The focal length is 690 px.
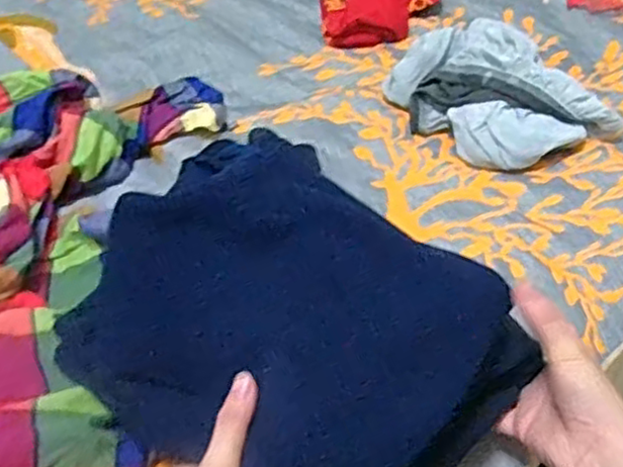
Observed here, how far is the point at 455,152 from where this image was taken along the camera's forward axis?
0.731 metres

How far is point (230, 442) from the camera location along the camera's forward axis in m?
0.416

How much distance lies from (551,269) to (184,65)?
1.771 feet

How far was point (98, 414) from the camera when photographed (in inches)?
19.74

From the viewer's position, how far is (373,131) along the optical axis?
0.780 meters

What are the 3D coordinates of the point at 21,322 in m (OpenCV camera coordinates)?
(-0.216, 0.070, 0.549)

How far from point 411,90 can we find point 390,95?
26 mm

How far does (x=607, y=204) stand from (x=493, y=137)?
0.133 meters

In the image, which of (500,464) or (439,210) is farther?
(439,210)

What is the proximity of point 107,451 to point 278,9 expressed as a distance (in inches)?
26.30

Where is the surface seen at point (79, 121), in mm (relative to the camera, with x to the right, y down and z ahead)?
(-227, -110, 737)

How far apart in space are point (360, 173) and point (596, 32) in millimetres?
369

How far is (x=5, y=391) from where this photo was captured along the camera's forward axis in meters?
0.518

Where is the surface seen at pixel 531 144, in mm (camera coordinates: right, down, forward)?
(224, -89, 680)

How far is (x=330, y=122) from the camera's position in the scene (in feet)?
2.623

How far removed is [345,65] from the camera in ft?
2.847

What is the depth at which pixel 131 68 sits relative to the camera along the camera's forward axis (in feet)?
3.009

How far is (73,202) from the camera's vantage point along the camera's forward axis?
75.6cm

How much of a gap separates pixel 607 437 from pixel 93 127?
0.562 meters
